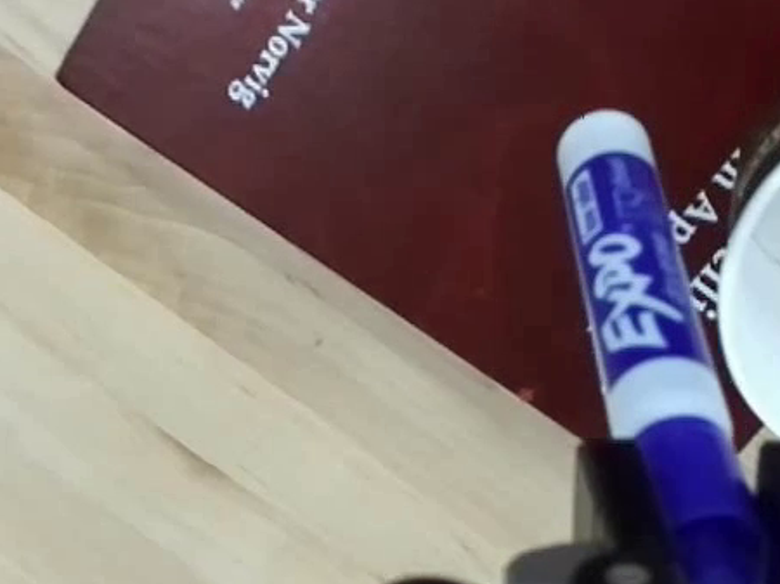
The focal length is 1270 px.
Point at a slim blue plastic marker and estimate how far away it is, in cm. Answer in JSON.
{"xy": [664, 406], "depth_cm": 17.9}
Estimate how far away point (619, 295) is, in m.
0.203
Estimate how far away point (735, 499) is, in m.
0.166
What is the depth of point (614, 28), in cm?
36.2
